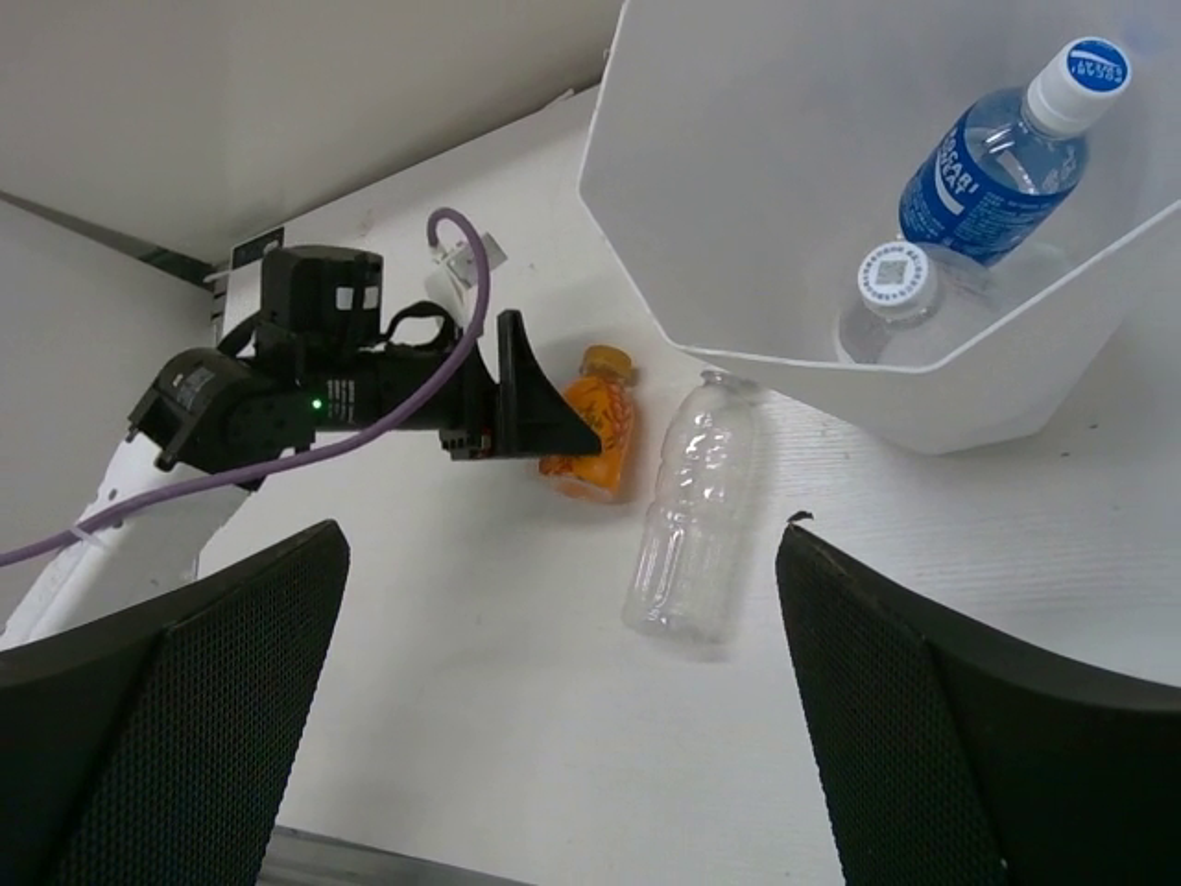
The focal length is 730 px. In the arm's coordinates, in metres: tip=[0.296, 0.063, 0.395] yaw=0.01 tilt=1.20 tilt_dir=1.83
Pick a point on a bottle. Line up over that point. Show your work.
Bottle: pixel (1010, 157)
Going straight down, the gripper lands at: (898, 603)
Gap right in the picture ≈ 0.094 m
Gap up in the picture ≈ 0.198 m
Picture right, in the arm's axes = (cos(yaw), sin(yaw)) = (cos(0.01), sin(0.01)) = (1.000, 0.010)
Picture up, in the arm's axes = (-sin(yaw), cos(yaw)) = (-0.010, 1.000)
Move = gap right * picture right + gap up * picture up = 0.094 * (1.000, 0.010) + 0.198 * (-0.010, 1.000) = (0.092, 0.199) m
Goal = tip + move = (0.296, 0.063) + (0.092, 0.199) = (0.388, 0.262) m
Distance to move = sqrt(0.092^2 + 0.199^2) = 0.219 m
Lined up already (within 0.02 m)? 0.219 >= 0.02, so no
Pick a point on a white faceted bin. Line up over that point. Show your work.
White faceted bin: pixel (764, 128)
Going straight down, the gripper lands at: (898, 603)
Gap right in the picture ≈ -0.011 m
Gap up in the picture ≈ 0.230 m
Picture right, in the arm's axes = (cos(yaw), sin(yaw)) = (cos(0.01), sin(0.01)) = (1.000, 0.010)
Picture up, in the arm's axes = (-sin(yaw), cos(yaw)) = (-0.010, 1.000)
Move = gap right * picture right + gap up * picture up = -0.011 * (1.000, 0.010) + 0.230 * (-0.010, 1.000) = (-0.013, 0.230) m
Goal = tip + move = (0.296, 0.063) + (-0.013, 0.230) = (0.283, 0.293) m
Distance to move = sqrt((-0.013)^2 + 0.230^2) = 0.230 m
Lined up already (within 0.02 m)? 0.230 >= 0.02, so no
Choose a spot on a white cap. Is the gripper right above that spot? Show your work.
White cap: pixel (1076, 87)
Going straight down, the gripper lands at: (898, 603)
Gap right in the picture ≈ 0.120 m
Gap up in the picture ≈ 0.207 m
Picture right, in the arm's axes = (cos(yaw), sin(yaw)) = (cos(0.01), sin(0.01)) = (1.000, 0.010)
Picture up, in the arm's axes = (-sin(yaw), cos(yaw)) = (-0.010, 1.000)
Move = gap right * picture right + gap up * picture up = 0.120 * (1.000, 0.010) + 0.207 * (-0.010, 1.000) = (0.118, 0.208) m
Goal = tip + move = (0.296, 0.063) + (0.118, 0.208) = (0.414, 0.271) m
Distance to move = sqrt(0.118^2 + 0.208^2) = 0.239 m
Lined up (within 0.02 m)? 0.239 >= 0.02, so no
